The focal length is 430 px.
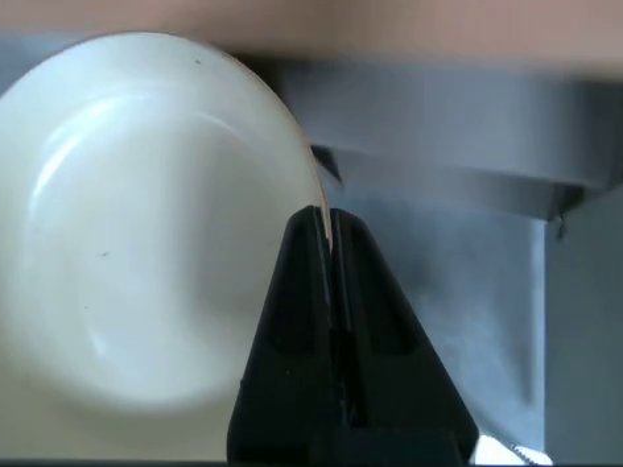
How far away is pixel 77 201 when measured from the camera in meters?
0.183

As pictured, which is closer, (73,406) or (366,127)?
(73,406)

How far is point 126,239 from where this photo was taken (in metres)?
0.183

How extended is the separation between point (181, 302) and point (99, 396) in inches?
1.96

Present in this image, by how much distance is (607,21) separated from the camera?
0.215 metres

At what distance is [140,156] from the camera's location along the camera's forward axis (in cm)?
18.1

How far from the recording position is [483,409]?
0.949 m

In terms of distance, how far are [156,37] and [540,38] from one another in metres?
0.186

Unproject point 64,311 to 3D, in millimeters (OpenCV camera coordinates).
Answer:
(-106, 34, 179)

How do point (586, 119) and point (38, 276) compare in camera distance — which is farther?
point (586, 119)

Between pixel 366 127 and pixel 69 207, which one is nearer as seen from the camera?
pixel 69 207

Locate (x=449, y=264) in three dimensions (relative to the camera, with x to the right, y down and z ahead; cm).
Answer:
(30.4, 6.9, 97.5)

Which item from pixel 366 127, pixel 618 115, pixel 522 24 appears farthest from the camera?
pixel 366 127

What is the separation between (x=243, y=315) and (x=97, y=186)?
85mm

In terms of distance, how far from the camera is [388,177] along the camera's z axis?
34.97 inches

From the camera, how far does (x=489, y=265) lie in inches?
37.62

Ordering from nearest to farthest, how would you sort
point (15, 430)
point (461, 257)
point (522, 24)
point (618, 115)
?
point (15, 430) → point (522, 24) → point (618, 115) → point (461, 257)

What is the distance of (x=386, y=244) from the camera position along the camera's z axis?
1.011 m

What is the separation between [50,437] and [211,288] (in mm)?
80

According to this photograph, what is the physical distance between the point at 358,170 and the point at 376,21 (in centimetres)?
66.8

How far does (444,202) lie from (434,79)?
0.311 m

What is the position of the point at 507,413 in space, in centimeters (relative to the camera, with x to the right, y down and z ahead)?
(41.7, 38.6, 93.6)

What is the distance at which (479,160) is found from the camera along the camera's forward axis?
1.878 feet
